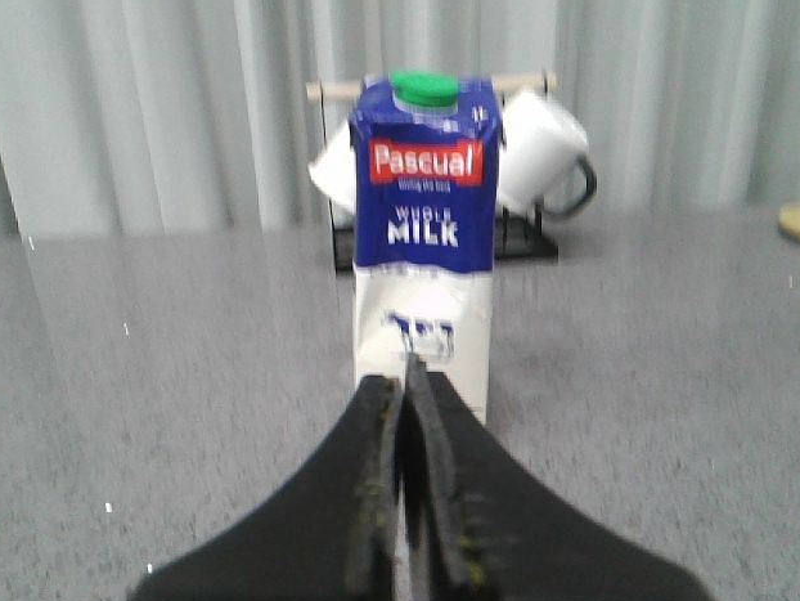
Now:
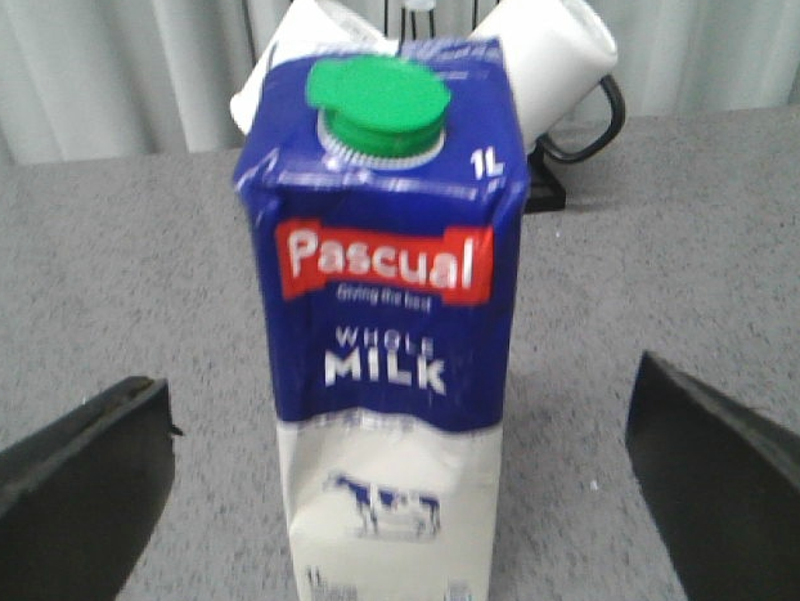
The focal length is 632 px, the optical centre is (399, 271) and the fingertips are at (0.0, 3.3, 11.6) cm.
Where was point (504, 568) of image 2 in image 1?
[499, 426]
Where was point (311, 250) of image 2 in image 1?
[386, 158]
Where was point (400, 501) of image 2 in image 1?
[428, 329]
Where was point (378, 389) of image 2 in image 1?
[418, 248]
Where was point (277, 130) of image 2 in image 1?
[371, 101]
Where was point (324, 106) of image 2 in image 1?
[397, 84]
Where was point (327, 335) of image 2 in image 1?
[391, 213]
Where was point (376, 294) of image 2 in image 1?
[419, 183]
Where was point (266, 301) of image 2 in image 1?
[360, 187]
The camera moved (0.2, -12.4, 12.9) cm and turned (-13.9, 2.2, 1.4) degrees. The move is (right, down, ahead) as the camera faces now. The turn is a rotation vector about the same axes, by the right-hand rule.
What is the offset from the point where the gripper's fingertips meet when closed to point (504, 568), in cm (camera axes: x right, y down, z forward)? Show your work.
In image 1: (499, 426)
Lens distortion: small
With the camera's turn undone = (499, 426) rotated by (13.9, -2.2, -1.4) degrees = (473, 267)
Disparity in y = 267 − 568 = -301 px
Pixels from centre = 267 − 271 = -4 px
Depth = (focal length × move down − pixels from centre × move ahead) / disparity = (632 × (-12.4) − (-4) × 12.9) / (-301) = (-7836.8 − (-51.6)) / (-301) = -7785.2 / (-301) = 25.9 cm
Right of the camera ≈ 4.3 cm
Down from the camera ≈ 12.0 cm
From the fingertips = (right, down, depth) − fingertips = (4.3, 12.0, 25.9) − (0.0, 3.3, 11.6) = (4.3, 8.7, 14.3) cm
Between the fingers? no
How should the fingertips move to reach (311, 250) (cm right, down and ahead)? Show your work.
In image 1: (386, 158)
Lens distortion: small
With the camera's turn undone = (386, 158) rotated by (13.9, -2.2, -1.4) degrees = (355, -11)
Disparity in y = -11 − 250 = -261 px
Pixels from centre = -11 − 271 = -282 px
Depth = (focal length × move down − pixels from centre × move ahead) / disparity = (632 × (-12.4) − (-282) × 12.9) / (-261) = (-7836.8 − (-3637.8)) / (-261) = -4199 / (-261) = 16.1 cm
Right of the camera = (x − centre x) × depth / focal length = (311 − 399) × 16.1 / 632 = -2.2 cm
Down from the camera = (y − centre y) × depth / focal length = (250 − 271) × 16.1 / 632 = -0.5 cm
From the fingertips = (right, down, depth) − fingertips = (-2.2, -0.5, 16.1) − (0.0, 3.3, 11.6) = (-2.2, -3.8, 4.5) cm
Between the fingers? no
